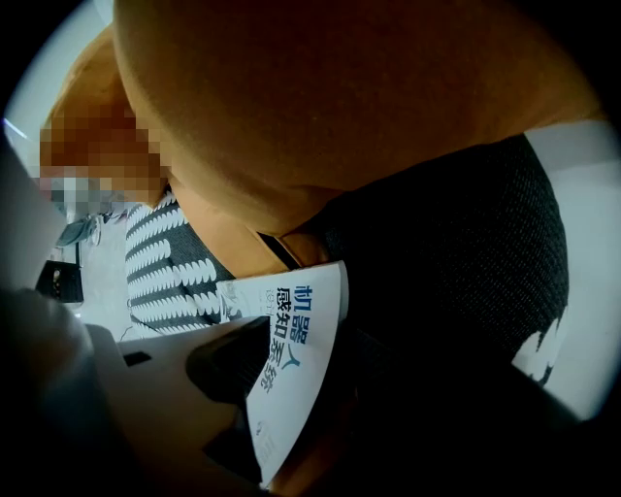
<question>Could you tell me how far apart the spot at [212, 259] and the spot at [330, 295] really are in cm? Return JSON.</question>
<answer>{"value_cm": 25.5}</answer>
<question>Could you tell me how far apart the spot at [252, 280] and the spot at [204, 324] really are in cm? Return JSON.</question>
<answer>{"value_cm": 20.5}</answer>
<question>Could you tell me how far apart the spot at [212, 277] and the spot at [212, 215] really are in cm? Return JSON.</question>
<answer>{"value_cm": 15.2}</answer>
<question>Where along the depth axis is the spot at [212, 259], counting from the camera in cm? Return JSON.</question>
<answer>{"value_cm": 25.1}</answer>
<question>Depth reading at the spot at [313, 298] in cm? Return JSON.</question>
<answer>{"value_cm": 9.9}</answer>
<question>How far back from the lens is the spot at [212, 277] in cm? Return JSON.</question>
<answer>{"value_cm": 25.0}</answer>
